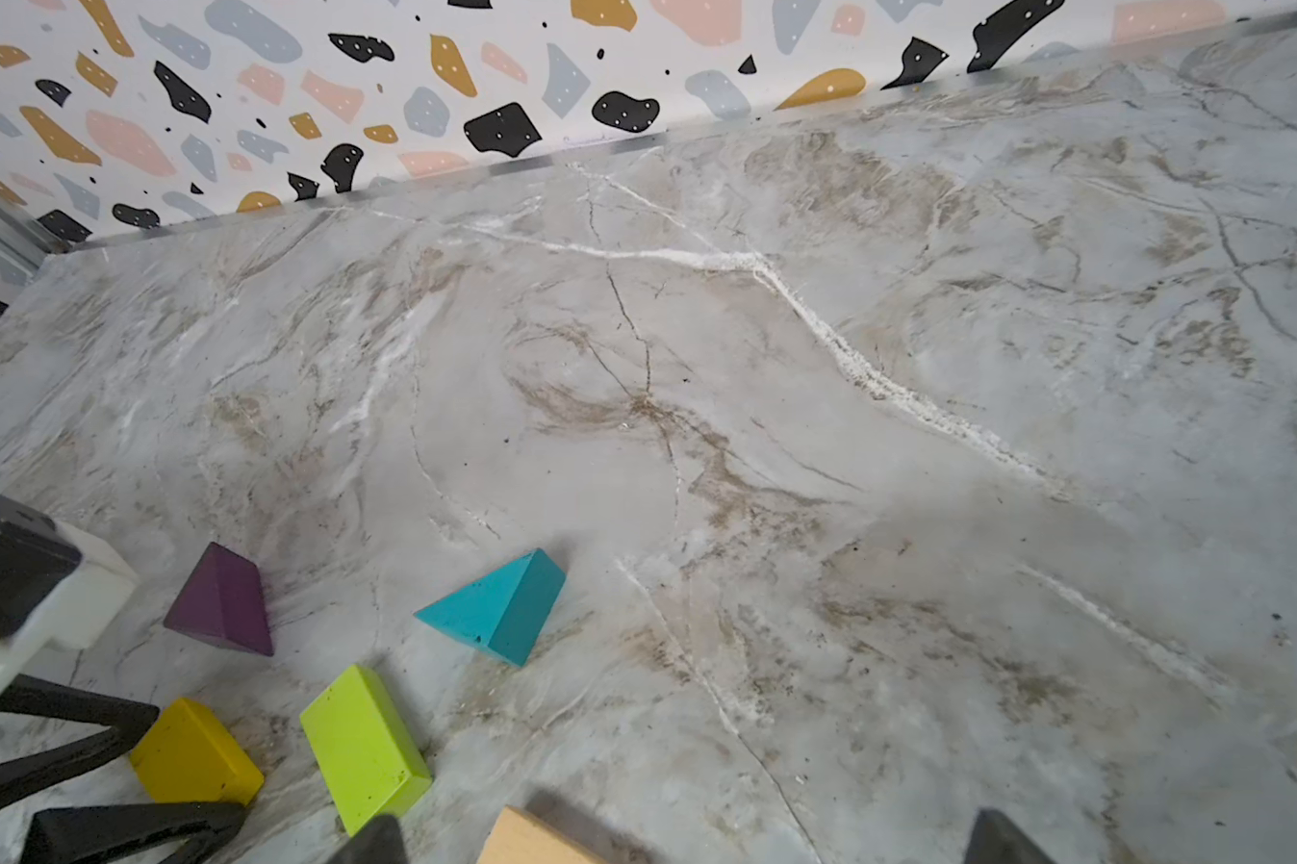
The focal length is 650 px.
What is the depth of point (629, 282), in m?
0.368
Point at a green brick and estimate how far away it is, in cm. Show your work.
Position in the image: (370, 762)
Opposite edges: (319, 766), (405, 728)
Span in the image = √((405 - 319)² + (766 - 728)²) = 94 px
Real span ≈ 3.6 cm
Depth = focal length · real span / span in the image = 650 · 3.6 / 94 = 24.9 cm
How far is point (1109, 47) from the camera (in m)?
0.353
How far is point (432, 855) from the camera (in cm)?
24.3
